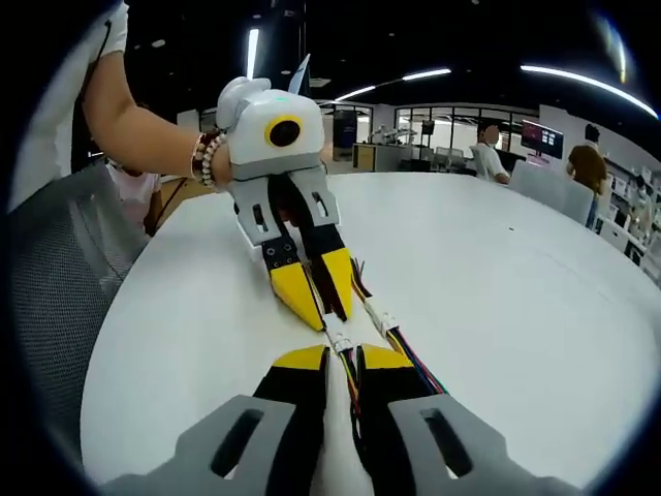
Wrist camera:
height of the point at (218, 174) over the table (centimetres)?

9.0 cm

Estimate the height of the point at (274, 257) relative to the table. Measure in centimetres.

4.2 cm

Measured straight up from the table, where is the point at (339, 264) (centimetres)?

3.2 cm

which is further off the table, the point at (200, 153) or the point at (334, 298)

the point at (200, 153)

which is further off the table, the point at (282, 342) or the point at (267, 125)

the point at (267, 125)

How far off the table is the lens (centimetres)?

11.5 cm

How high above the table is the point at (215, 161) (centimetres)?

10.4 cm

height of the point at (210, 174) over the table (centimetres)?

9.1 cm

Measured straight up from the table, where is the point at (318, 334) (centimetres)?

0.0 cm

